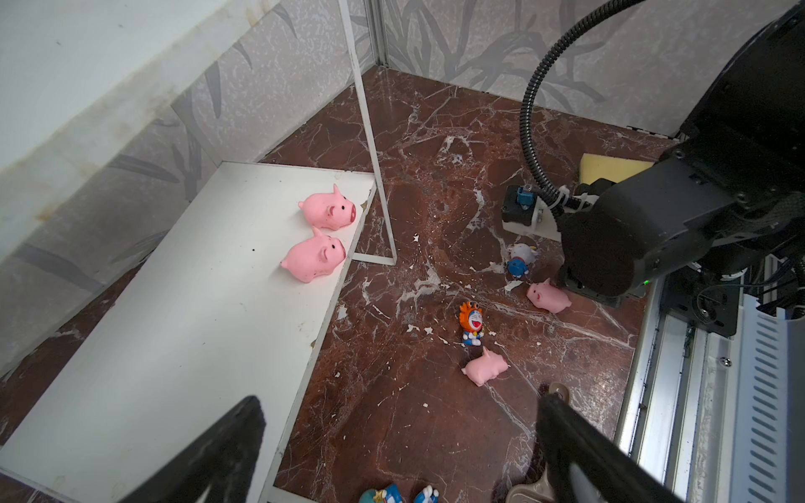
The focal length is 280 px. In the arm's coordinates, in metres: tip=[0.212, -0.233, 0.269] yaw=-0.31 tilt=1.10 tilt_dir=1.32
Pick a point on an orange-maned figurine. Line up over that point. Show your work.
Orange-maned figurine: pixel (471, 320)
Going straight down, the gripper lands at: (425, 451)
Gap right in the image ~ 0.064 m
Gap up in the image ~ 0.124 m
Image right, in the arm's axes = (cos(yaw), sin(yaw)) = (cos(-0.31), sin(-0.31)) = (0.952, -0.305)
Image up, in the arm's axes = (-sin(yaw), cos(yaw)) = (0.305, 0.952)
Move = gap right * image right + gap up * image up = 0.064 * (0.952, -0.305) + 0.124 * (0.305, 0.952) = (0.099, 0.099) m
Goal = tip + move = (0.212, -0.233) + (0.099, 0.099) = (0.311, -0.134) m
Length of the move = sqrt(0.099**2 + 0.099**2) = 0.140 m
Already lined up (within 0.02 m)? 0.140 >= 0.02, so no
